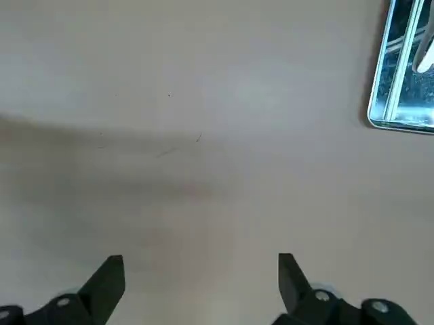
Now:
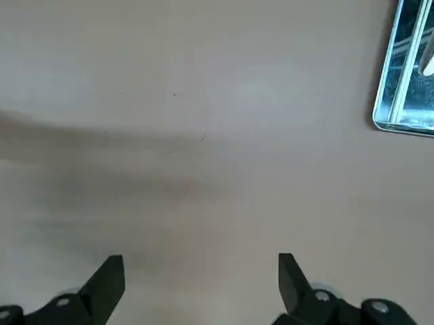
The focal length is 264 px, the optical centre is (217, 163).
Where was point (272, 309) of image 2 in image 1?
[273, 309]
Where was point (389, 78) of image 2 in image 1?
[383, 76]
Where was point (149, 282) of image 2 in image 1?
[147, 283]
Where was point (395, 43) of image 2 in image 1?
[388, 42]
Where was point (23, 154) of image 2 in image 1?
[20, 156]
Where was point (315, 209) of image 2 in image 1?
[312, 208]
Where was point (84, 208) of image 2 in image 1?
[81, 210]
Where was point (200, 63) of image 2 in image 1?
[195, 64]
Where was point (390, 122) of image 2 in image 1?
[385, 119]
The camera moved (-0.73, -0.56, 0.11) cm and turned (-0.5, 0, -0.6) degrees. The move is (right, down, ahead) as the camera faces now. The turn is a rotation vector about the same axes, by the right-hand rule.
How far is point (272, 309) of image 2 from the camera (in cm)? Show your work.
Same point in image 1: (273, 309)
Lens distortion: small
Corrected for the turn = (273, 309) rotated by (0.5, 0, 0.6) degrees = (271, 307)
Shift in y = 307 − 309 = -2 px, too small to triangulate
Depth by eye ≈ 58.0 cm
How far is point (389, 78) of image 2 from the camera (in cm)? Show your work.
Same point in image 1: (383, 76)
Lens distortion: small
Corrected for the turn = (383, 76) rotated by (0.5, 0, 0.6) degrees = (384, 75)
Shift in x = 384 − 389 = -5 px, too small to triangulate
Depth by eye ≈ 49.0 cm
